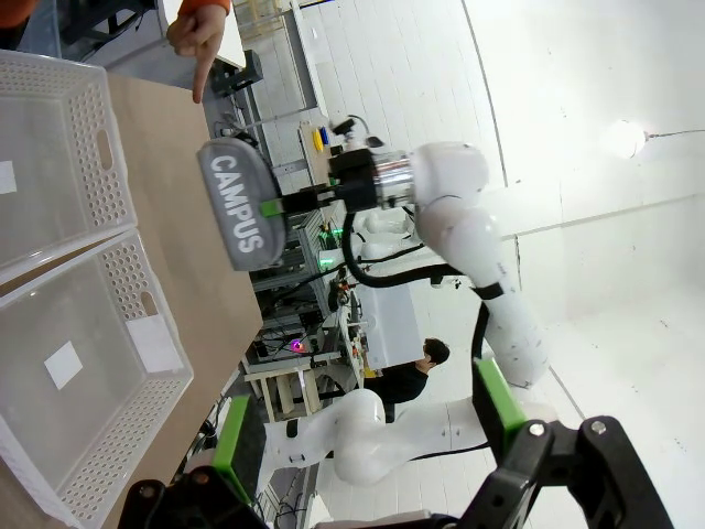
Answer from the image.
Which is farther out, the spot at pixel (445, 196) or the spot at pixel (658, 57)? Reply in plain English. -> Looks like the spot at pixel (658, 57).
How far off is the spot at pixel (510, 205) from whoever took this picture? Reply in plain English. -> I'd say 3.91m.
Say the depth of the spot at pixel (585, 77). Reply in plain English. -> The camera is 3.32m from the spot at pixel (585, 77).
